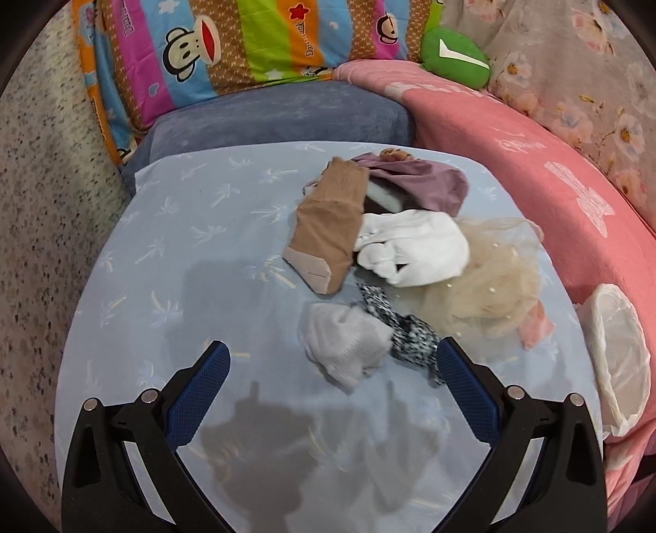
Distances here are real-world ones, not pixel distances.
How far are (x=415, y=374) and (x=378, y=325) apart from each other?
0.198 feet

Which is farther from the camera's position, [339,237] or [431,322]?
[339,237]

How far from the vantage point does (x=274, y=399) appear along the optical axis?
0.566ft

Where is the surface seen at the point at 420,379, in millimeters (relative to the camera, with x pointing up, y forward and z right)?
(-92, 186, 72)

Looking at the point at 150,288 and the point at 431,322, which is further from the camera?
the point at 150,288

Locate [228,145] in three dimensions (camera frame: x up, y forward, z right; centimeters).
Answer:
(25.1, 43.9, -21.4)

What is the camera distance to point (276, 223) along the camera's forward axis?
282mm

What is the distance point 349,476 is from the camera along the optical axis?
0.14 meters

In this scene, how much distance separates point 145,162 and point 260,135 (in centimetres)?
40.0

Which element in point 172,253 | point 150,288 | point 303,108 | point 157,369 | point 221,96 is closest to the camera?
point 157,369

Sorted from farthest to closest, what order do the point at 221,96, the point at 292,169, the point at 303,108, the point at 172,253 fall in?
1. the point at 221,96
2. the point at 303,108
3. the point at 292,169
4. the point at 172,253

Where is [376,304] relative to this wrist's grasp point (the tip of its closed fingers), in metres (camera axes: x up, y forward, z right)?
(0.006, 0.071, 0.035)

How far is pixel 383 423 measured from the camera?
6.49 inches

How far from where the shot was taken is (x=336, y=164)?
235 millimetres

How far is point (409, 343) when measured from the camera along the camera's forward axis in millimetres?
179

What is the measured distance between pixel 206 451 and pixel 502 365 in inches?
10.63

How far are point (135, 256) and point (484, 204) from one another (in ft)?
1.65

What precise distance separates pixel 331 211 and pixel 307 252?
43 millimetres

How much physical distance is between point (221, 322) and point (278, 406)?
0.09 meters

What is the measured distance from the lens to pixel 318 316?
185 millimetres

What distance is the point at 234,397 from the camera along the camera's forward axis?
0.557 ft

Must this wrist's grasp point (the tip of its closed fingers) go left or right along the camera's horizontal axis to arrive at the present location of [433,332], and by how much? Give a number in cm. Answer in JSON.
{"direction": "right", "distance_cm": 8.0}

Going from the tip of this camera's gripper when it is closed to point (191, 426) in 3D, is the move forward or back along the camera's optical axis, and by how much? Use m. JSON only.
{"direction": "back", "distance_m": 0.064}

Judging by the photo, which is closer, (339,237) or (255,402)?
(255,402)

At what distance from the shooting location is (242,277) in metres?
0.24

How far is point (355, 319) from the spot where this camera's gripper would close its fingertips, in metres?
0.05

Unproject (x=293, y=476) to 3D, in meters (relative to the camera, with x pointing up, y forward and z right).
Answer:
(-0.153, 0.137, -0.030)
